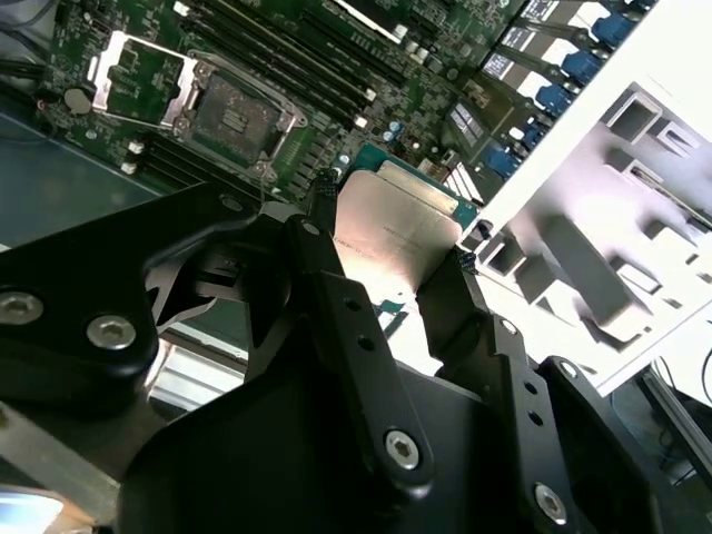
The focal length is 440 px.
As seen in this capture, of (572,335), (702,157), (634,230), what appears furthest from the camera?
(572,335)

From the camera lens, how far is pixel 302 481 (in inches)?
2.37

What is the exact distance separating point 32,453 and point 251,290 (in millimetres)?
54

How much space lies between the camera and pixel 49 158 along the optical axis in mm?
344

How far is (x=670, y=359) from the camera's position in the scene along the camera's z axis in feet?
4.787

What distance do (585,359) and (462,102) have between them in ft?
1.181

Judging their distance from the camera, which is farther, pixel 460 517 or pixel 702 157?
pixel 702 157

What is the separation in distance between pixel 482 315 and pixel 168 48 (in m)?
0.325

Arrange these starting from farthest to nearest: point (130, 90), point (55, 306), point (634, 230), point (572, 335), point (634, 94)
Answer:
point (572, 335), point (634, 230), point (130, 90), point (634, 94), point (55, 306)

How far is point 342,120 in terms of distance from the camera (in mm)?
355

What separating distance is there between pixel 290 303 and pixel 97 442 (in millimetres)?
44

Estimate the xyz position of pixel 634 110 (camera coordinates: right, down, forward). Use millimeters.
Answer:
(217, -119, 338)

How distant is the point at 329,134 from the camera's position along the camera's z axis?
36.3 cm

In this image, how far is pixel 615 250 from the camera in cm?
43.4

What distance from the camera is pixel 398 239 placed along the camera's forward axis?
0.145 metres

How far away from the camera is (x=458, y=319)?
5.06 inches

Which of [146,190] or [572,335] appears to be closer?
[146,190]

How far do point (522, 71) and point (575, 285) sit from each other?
0.573 feet

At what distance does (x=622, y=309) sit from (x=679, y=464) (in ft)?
7.497

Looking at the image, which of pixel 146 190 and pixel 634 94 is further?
pixel 146 190

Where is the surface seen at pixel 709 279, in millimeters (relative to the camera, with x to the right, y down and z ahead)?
(375, 16, 461)

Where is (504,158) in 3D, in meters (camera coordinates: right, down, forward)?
(0.084, -0.060, 0.247)

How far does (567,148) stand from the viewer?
0.708 ft
